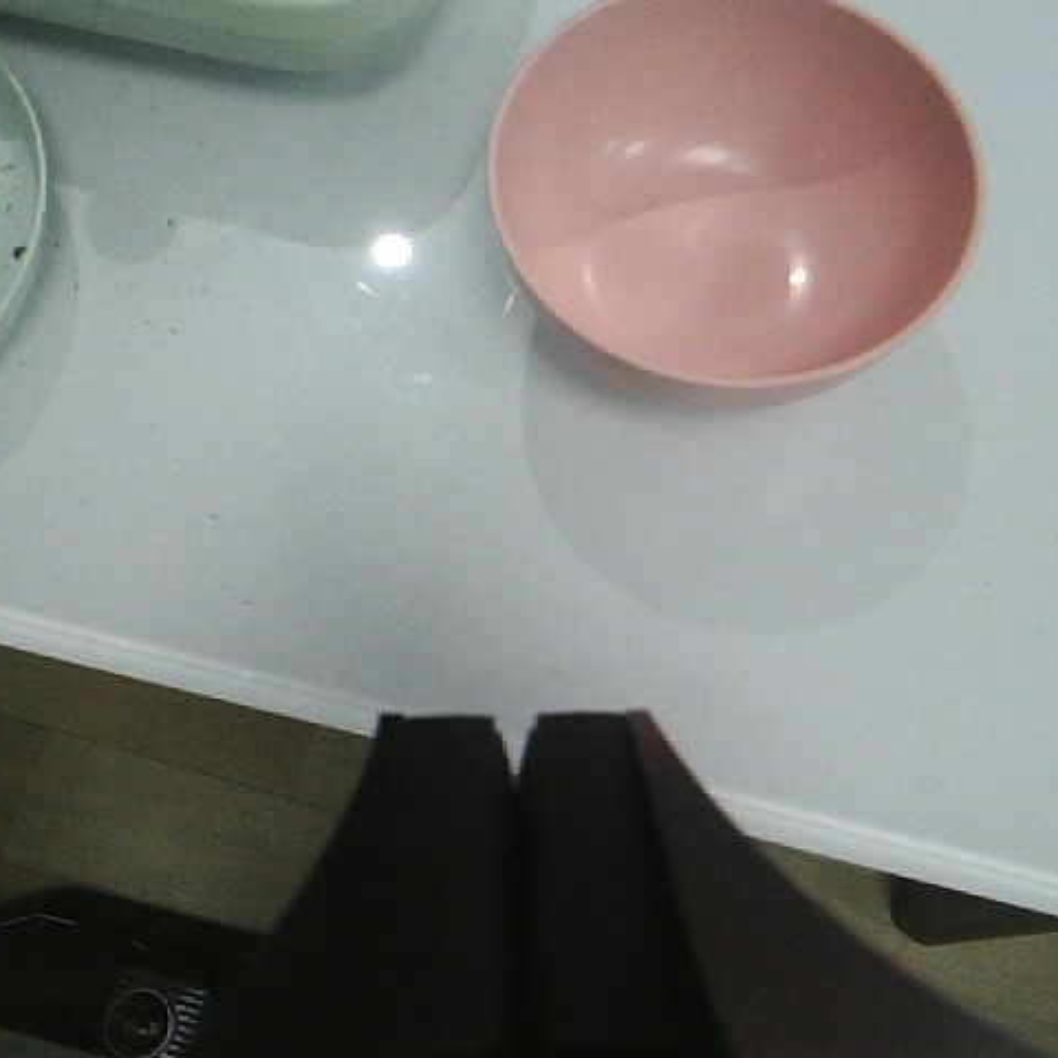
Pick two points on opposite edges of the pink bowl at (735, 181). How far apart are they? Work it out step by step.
Physical size ~ 13.7 cm
Opposite edges: (492, 193), (979, 193)
Apparent size = 979 - 492 = 487 px
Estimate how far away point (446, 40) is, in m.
0.388
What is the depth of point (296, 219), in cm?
36.2
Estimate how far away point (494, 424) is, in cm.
33.6
